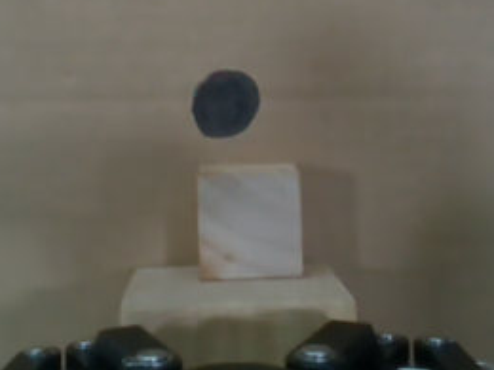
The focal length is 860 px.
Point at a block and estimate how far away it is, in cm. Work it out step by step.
Location: (249, 198)
Endpoints: (250, 166), (250, 277)
Apparent span = 277 − 166 = 111 px
Real span ≈ 2.6 cm
Depth = focal length × real span ÷ apparent span = 860 × 2.6 ÷ 111 = 20.1 cm
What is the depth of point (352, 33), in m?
0.279
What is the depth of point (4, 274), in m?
0.274
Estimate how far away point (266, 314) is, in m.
0.181
